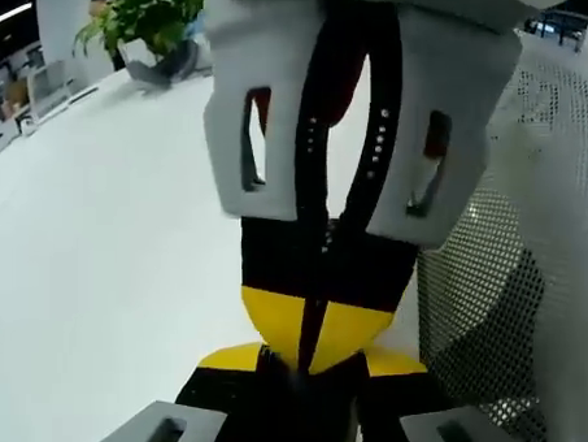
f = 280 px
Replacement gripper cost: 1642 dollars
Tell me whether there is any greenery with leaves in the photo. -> Yes, there is.
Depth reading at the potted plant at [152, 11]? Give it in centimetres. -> Around 40.5 centimetres
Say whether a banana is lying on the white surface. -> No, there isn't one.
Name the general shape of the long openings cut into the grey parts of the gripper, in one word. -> Rectangular
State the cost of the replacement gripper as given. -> 1642 dollars
